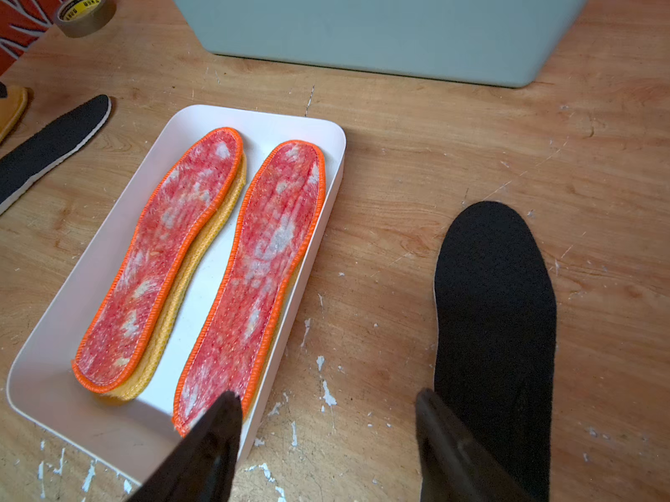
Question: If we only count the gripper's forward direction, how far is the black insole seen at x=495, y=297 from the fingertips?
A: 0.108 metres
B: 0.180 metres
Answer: A

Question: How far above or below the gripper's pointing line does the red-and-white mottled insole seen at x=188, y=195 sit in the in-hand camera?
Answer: Up 0.007 metres

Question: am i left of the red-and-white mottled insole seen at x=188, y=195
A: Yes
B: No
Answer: B

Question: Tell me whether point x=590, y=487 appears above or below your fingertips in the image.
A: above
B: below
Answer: B

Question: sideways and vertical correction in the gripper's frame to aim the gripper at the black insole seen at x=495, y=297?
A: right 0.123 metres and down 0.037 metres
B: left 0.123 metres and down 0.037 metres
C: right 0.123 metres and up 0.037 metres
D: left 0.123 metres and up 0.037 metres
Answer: A

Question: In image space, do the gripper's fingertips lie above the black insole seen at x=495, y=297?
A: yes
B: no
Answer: B

